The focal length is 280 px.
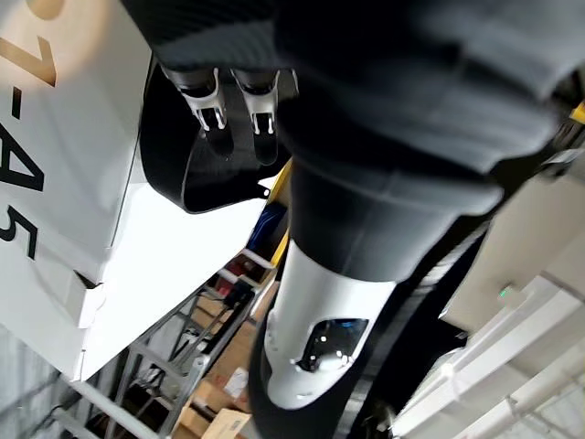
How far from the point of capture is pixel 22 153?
21.1 cm

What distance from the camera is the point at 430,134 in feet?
0.21

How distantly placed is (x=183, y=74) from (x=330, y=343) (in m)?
0.12

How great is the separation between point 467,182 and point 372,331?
128 mm

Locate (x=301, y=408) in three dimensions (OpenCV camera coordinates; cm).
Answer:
(0.0, 11.1, 16.9)

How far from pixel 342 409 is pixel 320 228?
14.6 centimetres

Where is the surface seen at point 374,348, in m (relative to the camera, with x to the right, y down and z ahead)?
(0.046, 0.077, 0.174)

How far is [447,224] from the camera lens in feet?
0.28

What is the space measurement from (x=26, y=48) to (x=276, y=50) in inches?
8.97

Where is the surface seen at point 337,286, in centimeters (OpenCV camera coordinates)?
(1.3, 2.2, 10.1)

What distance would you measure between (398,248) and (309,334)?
0.190 ft

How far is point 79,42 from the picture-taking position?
6.73 inches

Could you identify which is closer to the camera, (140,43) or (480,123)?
(480,123)

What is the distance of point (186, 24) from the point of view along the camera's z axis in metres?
0.07

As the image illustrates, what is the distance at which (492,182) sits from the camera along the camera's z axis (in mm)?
75

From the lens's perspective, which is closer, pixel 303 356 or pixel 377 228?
pixel 377 228

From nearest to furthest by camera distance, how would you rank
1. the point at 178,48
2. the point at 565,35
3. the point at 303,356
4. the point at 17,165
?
the point at 565,35, the point at 178,48, the point at 303,356, the point at 17,165

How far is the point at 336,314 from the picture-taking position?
109mm

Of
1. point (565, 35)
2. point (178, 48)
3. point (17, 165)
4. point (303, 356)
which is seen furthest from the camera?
point (17, 165)

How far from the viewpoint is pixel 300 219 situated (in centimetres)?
9.5

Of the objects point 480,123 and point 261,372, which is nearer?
point 480,123

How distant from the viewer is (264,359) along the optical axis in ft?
0.50

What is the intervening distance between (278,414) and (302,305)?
0.347 ft
